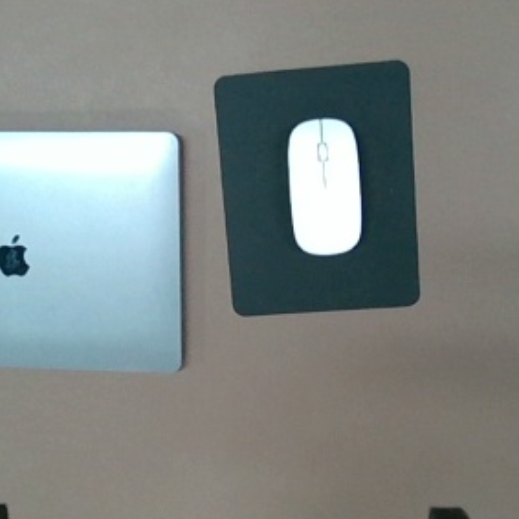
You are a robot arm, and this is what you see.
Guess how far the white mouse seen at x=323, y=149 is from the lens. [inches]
23.1

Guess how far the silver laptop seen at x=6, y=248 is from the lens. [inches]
25.0

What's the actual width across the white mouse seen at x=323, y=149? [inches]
2.3

